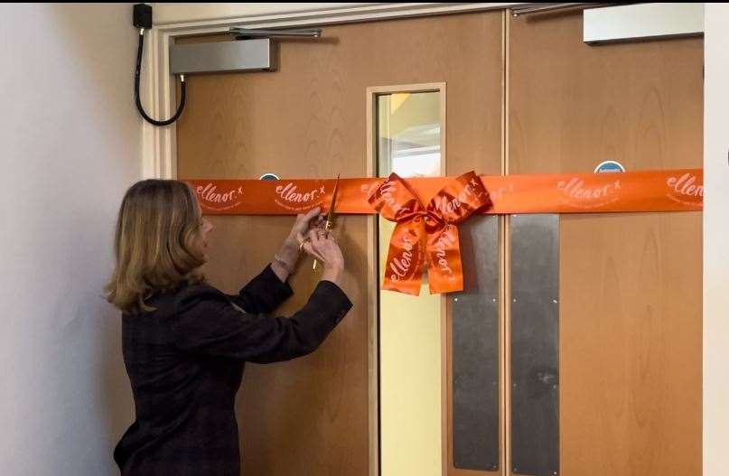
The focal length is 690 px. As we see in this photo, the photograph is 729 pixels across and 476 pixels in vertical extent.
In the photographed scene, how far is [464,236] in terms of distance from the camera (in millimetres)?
1694

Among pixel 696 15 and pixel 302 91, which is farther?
pixel 302 91

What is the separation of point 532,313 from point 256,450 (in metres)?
0.83

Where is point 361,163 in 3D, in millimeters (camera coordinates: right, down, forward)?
(-7, -193, 1783)

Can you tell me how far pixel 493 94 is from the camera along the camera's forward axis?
1.69 m

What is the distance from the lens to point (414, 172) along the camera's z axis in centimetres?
175

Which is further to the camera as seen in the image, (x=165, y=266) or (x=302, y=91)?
(x=302, y=91)

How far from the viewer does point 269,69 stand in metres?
1.83

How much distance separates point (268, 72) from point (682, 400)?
131 centimetres

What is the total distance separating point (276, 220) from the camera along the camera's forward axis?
6.05 ft

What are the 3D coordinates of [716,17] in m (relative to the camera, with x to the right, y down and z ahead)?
(0.68, -0.42, 1.33)

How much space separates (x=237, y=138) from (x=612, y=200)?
0.98m

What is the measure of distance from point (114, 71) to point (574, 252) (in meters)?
1.24

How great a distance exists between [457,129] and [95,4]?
947 mm

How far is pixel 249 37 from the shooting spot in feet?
6.05

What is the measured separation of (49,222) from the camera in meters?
1.57

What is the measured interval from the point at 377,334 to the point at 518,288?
1.25ft

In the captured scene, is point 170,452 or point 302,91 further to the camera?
point 302,91

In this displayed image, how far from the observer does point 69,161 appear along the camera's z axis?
1.64 m

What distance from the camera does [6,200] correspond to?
1.45 metres

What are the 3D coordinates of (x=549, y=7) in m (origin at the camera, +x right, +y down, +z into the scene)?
(0.43, -0.54, 1.62)
